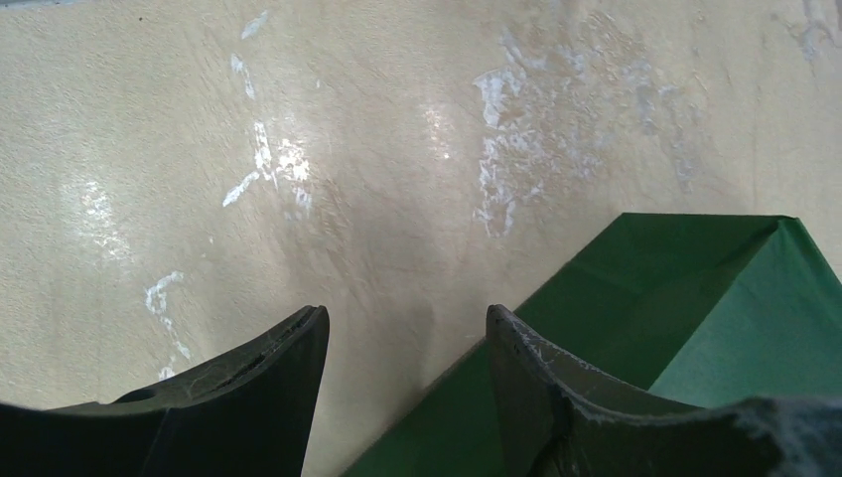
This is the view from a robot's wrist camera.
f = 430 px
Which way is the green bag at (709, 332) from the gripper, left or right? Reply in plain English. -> With respect to the fingers, the green bag at (709, 332) is located on the right.
